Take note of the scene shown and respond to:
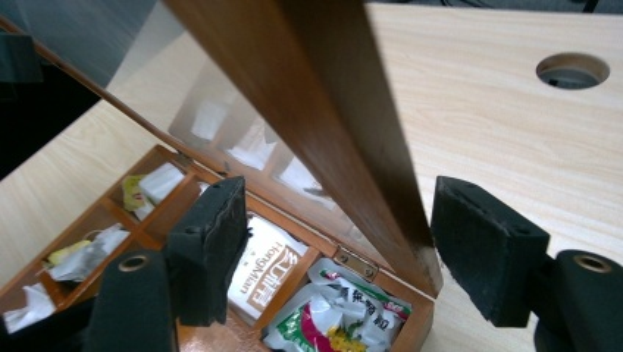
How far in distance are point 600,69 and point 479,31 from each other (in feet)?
0.366

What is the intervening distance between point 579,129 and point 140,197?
1.160 ft

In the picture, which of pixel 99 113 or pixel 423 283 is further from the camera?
pixel 99 113

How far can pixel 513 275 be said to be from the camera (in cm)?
6.8

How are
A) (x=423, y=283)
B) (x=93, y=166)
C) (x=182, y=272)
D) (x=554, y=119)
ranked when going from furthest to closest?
(x=93, y=166) > (x=554, y=119) > (x=423, y=283) > (x=182, y=272)

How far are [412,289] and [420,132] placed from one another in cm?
15.9

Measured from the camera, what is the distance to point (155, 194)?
256 millimetres

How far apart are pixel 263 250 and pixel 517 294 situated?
0.154 m

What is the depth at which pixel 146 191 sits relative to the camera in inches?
10.21

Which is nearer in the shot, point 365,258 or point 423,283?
point 423,283

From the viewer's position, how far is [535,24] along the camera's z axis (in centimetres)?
31.1

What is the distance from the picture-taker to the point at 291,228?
0.627ft

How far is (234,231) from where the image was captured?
8.5cm

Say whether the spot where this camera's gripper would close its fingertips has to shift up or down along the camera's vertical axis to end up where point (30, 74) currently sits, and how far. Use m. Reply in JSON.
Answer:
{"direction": "up", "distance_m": 0.060}

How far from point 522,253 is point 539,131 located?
0.740 ft

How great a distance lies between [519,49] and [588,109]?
90mm

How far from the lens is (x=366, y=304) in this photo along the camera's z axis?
0.159 meters

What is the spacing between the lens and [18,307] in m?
0.241

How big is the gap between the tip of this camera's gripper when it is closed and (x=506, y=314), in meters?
0.059

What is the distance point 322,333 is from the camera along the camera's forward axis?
15.5 cm

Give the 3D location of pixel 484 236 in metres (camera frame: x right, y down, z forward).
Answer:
(0.041, 0.014, 0.075)

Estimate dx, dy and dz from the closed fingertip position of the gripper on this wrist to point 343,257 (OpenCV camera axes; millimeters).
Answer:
(9, 35, 60)

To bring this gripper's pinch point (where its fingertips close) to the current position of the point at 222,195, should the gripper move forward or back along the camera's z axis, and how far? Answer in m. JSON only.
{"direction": "back", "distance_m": 0.025}

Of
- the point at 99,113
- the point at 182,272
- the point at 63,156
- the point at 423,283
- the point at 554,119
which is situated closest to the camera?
the point at 182,272

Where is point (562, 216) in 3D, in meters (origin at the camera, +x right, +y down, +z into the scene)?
(0.162, 0.025, 0.204)

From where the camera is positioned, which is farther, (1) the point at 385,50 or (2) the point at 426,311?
(1) the point at 385,50

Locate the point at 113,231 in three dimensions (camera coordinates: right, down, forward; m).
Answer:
(-0.155, 0.043, 0.250)
